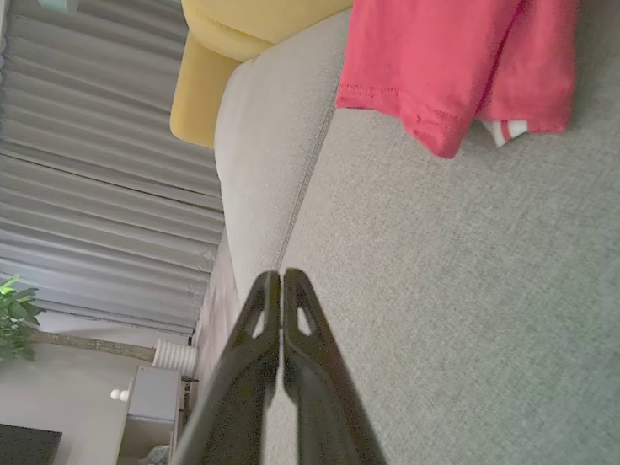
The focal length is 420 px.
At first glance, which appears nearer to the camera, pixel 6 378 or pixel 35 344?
pixel 6 378

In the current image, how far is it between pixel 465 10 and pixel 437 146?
5.3 centimetres

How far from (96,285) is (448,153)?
4285 millimetres

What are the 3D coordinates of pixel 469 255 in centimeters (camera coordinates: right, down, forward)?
(6.7, 1.0, 18.0)

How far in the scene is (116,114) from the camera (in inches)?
135.06

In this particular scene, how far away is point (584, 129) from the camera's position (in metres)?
0.149

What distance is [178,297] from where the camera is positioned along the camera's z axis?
4095 millimetres

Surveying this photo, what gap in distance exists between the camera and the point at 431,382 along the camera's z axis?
18.1 centimetres

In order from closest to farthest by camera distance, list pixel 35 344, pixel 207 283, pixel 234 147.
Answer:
pixel 234 147 → pixel 35 344 → pixel 207 283

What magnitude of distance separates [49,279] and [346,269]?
4282 millimetres

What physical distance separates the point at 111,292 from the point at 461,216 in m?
4.280

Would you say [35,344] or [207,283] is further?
[207,283]

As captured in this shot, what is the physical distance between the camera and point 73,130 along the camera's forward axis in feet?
11.101

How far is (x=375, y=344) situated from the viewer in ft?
0.732

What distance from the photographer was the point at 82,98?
3324mm

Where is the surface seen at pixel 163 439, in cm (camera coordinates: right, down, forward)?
(-101.0, 142.7, 272.5)

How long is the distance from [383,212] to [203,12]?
146.8cm

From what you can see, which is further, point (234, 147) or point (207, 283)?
point (207, 283)

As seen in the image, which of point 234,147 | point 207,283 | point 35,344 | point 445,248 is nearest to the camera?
point 445,248

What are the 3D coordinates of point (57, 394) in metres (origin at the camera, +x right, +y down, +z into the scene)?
(-1.903, 1.225, 2.928)

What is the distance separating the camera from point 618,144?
13.7 cm

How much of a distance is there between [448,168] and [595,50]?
71 millimetres

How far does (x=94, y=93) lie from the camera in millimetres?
3340
